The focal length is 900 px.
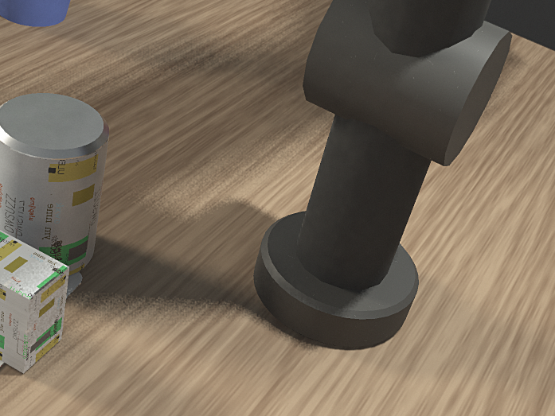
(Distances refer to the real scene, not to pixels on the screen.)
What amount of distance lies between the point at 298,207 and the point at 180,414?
251 mm

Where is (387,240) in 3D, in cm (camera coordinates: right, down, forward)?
(7.5, 2.2, 60.9)

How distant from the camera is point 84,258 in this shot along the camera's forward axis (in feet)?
2.046

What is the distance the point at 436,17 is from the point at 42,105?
262 millimetres

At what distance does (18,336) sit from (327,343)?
0.688 feet

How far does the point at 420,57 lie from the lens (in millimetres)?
516

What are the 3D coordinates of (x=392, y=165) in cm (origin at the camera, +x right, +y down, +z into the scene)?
(7.3, -2.7, 56.6)

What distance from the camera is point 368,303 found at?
621 mm

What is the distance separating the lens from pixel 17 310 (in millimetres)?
522

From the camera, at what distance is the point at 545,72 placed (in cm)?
109.4

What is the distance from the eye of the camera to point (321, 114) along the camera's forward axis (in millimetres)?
887

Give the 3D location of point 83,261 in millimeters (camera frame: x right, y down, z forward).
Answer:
(-135, 37, 624)

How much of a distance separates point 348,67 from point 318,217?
12.1cm

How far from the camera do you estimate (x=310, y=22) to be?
1057 millimetres

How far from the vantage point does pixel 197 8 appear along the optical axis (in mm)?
1018

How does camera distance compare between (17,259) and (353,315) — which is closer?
(17,259)

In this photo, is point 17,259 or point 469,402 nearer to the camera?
point 17,259

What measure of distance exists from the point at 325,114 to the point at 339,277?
0.303 meters

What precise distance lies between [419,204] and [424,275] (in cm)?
10.0

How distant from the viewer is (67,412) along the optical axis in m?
0.536
